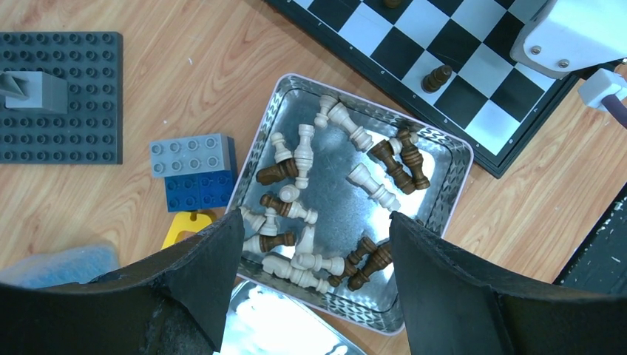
Check the distance from my fingertips to the glossy checked board at <495, 103>. Write numbers in words.
Two hundred twenty-two millimetres

Please say distance from gripper finger tip until the metal tin at <353, 217>. Write numbers in words.
One hundred fifty-eight millimetres

Should the jaws be shifted right to match up with the dark turned-wood pawn at <381, 151>? Return a boolean.
True

84 millimetres forward along the gripper axis — would that still leave it short of the dark grey studded baseplate? Return a boolean.
True

How far to the left or right of where the gripper is pointing is the dark grey studded baseplate? Write numbers in words.
Two hundred thirty-six millimetres left

